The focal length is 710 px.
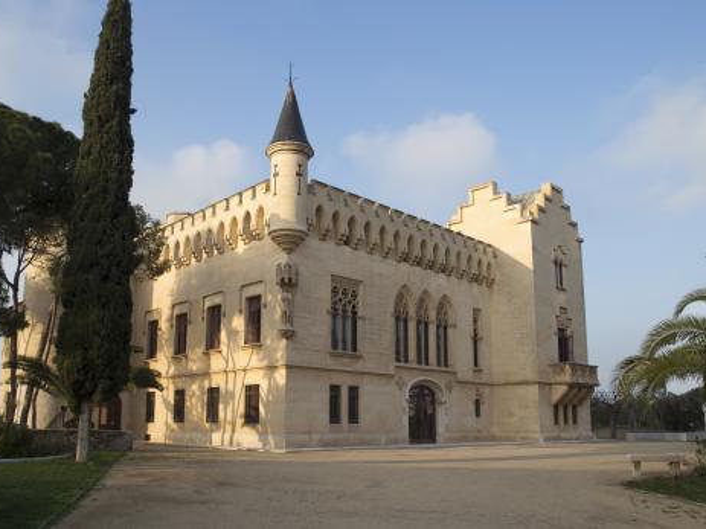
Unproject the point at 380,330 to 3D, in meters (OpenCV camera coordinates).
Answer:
(1.28, 3.09, 33.53)

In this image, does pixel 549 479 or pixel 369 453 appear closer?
pixel 549 479

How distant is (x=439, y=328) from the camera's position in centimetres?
3782

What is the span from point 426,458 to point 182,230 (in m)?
18.4

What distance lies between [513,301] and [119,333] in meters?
26.7

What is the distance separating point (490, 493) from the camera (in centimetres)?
1453

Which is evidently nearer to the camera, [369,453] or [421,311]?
[369,453]

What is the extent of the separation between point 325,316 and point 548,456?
34.8 feet

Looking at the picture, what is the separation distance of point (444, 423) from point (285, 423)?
36.1 feet

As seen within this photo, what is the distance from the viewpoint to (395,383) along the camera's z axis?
33826mm

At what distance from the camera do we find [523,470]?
19894mm

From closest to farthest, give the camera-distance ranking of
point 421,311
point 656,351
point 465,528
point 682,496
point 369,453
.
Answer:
point 465,528, point 682,496, point 656,351, point 369,453, point 421,311

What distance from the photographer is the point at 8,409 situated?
22.6 meters

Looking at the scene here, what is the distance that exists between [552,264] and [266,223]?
67.4 ft

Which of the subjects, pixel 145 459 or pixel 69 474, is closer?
pixel 69 474

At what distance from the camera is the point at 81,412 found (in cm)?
1973

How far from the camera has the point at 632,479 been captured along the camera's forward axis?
17457mm

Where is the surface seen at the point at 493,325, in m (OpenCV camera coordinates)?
(8.15, 3.56, 41.94)

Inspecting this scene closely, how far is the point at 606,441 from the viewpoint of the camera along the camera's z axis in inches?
1723

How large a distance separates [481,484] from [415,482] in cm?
145

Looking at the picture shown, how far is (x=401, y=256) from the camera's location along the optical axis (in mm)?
35508

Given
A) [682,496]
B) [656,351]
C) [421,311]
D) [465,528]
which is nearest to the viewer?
[465,528]

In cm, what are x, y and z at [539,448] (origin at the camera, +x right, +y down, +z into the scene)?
(830, 825, 3229)
